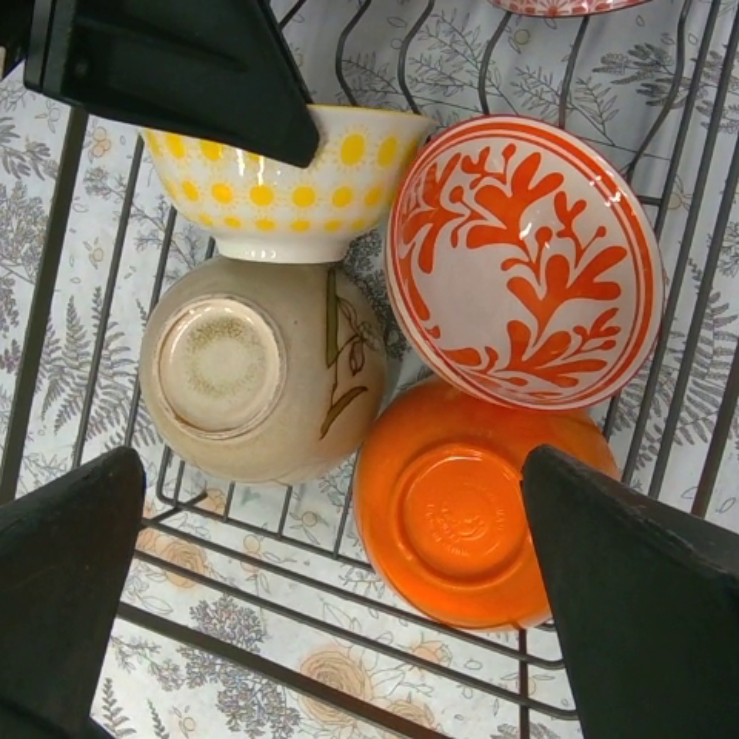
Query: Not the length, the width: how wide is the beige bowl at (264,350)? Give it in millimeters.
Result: Around 106 mm
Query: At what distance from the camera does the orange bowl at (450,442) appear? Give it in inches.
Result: Around 9.9 in
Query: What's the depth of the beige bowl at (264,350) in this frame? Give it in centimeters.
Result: Around 26.7 cm
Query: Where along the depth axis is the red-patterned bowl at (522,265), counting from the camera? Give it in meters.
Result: Around 0.292 m
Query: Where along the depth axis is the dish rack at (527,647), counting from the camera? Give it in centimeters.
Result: Around 31.7 cm
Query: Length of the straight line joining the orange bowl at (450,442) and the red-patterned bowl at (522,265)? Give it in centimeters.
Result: Around 9.2 cm
